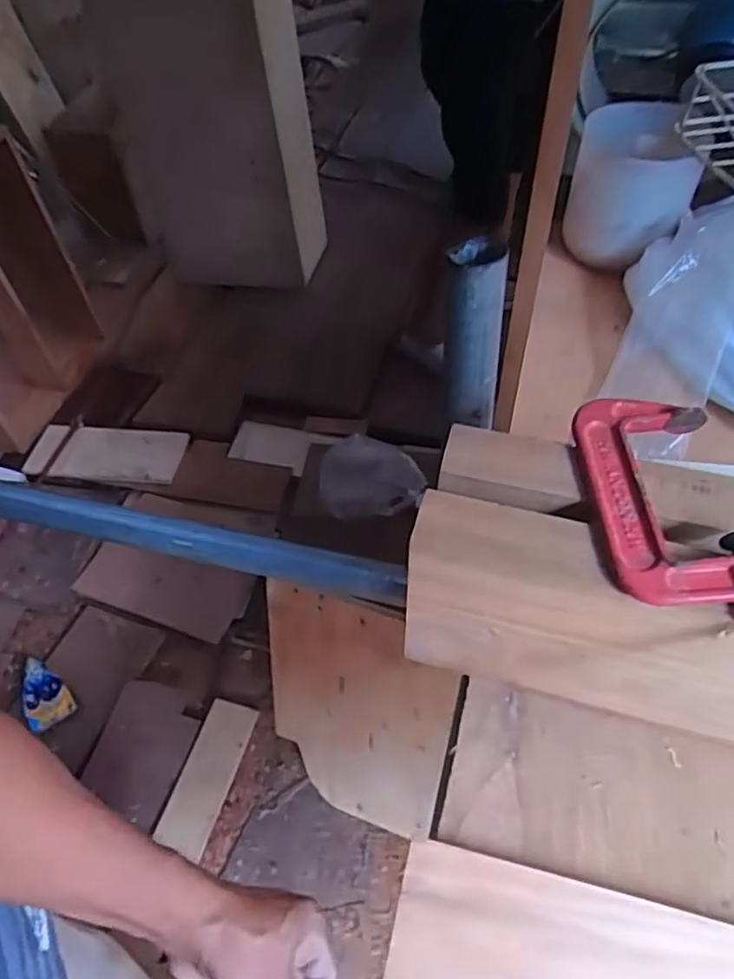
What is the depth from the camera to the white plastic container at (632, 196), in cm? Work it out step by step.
Edges: (621, 103), (621, 270)
Physical size parallel to the image plane: about 21.3 cm
Apparent size = 270 - 103 = 167 px
Focal length: about 670 px
Distance from the camera = focal length * physical size / apparent size = 670 * 21.3 / 167 = 85.5 cm
